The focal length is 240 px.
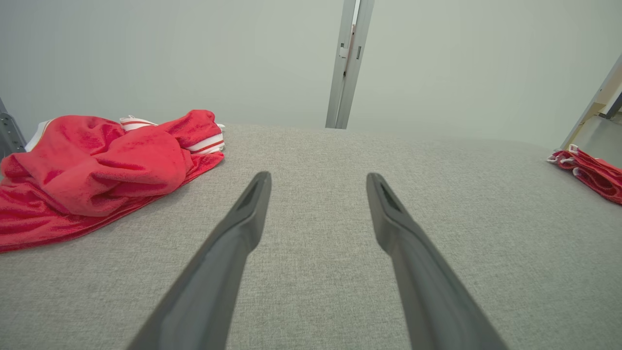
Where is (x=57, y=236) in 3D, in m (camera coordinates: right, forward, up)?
(-0.214, 0.189, -0.058)

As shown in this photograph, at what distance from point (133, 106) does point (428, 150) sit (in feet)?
2.618

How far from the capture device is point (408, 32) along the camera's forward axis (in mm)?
672

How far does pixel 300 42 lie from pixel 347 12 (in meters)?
0.146

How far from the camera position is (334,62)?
69.5 cm

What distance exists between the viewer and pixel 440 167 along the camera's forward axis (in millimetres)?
376

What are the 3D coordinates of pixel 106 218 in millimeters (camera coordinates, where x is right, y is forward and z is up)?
(-190, 215, -47)

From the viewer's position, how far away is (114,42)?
0.599m

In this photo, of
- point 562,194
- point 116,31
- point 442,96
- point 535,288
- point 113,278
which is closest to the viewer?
point 113,278

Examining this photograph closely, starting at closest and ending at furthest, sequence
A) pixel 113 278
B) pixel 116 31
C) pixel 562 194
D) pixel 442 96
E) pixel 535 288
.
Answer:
pixel 113 278 → pixel 535 288 → pixel 562 194 → pixel 116 31 → pixel 442 96

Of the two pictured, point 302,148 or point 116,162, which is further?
point 302,148

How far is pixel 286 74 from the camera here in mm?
697

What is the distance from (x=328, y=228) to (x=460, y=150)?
35.4 centimetres

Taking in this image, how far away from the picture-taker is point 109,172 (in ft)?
0.654

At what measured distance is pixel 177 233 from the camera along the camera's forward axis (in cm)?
21.9

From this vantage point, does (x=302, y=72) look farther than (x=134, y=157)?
Yes

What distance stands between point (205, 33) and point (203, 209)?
0.566 m

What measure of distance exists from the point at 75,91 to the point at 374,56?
0.869 m

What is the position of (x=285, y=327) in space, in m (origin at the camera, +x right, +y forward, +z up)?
(-0.019, 0.171, -0.117)

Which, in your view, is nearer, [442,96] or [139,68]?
[139,68]

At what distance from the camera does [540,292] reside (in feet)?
0.705

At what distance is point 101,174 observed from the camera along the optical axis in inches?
7.71

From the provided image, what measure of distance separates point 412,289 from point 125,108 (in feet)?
2.888
